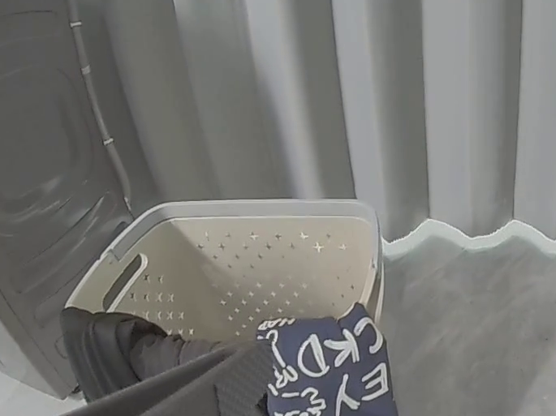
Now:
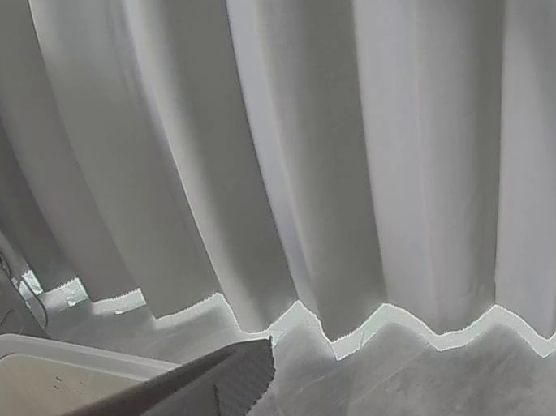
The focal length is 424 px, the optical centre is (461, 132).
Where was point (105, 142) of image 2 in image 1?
[220, 87]
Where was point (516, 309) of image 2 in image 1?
[530, 221]
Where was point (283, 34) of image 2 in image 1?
[378, 6]
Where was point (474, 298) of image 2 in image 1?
[498, 207]
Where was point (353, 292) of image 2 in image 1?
[408, 207]
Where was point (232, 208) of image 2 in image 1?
[322, 136]
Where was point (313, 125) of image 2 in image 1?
[393, 71]
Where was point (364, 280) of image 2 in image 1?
[416, 199]
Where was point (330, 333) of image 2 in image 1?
[389, 238]
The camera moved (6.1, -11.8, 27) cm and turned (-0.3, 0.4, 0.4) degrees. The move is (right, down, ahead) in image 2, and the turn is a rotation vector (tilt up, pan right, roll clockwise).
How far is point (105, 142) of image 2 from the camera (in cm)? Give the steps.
Same point in image 1: (220, 87)
Lens distortion: too large to triangulate
Depth by eye ≈ 59.2 cm
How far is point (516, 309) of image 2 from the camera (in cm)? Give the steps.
Same point in image 1: (530, 221)
Lens distortion: too large to triangulate
Depth by eye ≈ 75.3 cm
